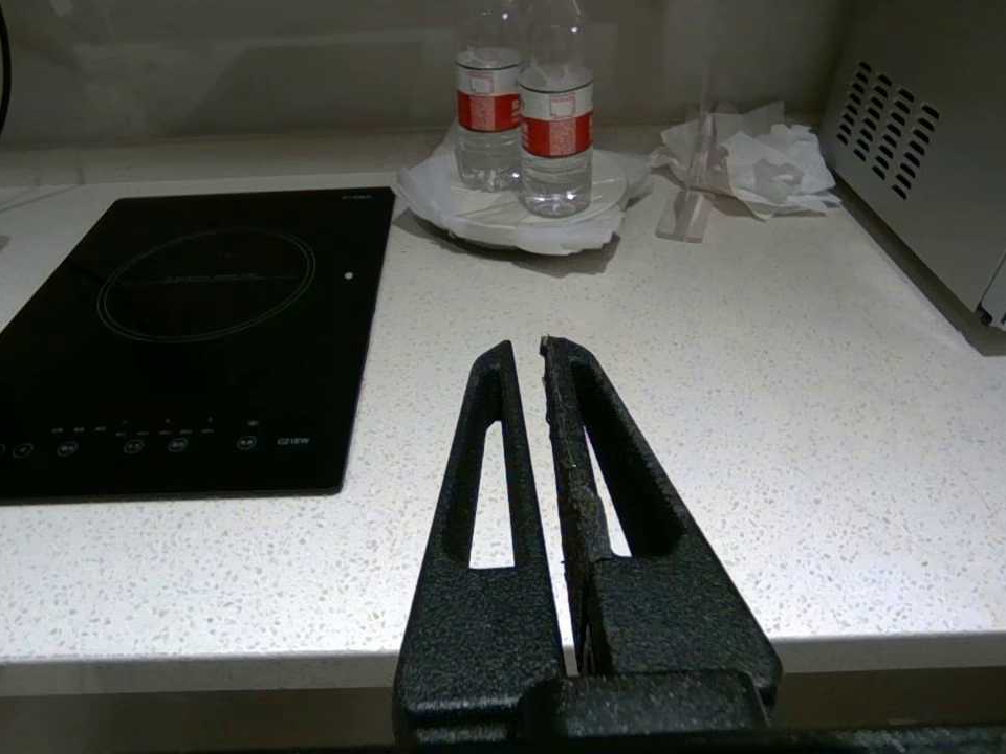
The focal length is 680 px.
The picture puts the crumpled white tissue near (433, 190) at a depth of 0.66 m.
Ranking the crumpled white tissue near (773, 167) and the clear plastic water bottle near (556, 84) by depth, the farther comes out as the crumpled white tissue.
